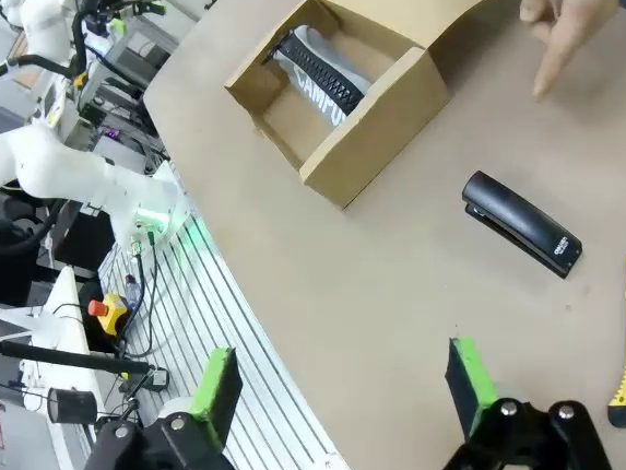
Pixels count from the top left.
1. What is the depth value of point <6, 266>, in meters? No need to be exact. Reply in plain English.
Point <6, 266> lies at roughly 1.78 meters from the camera.
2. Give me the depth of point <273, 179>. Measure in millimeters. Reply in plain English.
Measured from the camera, point <273, 179> is 537 millimeters away.
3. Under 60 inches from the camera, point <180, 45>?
Yep.
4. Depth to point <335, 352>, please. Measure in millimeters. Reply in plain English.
Along the camera's viewing axis, point <335, 352> is 411 millimeters out.
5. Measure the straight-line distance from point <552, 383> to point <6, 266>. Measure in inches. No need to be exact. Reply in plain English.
The 3D distance between point <552, 383> and point <6, 266> comes to 97 inches.
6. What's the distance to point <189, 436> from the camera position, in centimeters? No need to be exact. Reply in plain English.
The camera is separated from point <189, 436> by 9 centimeters.
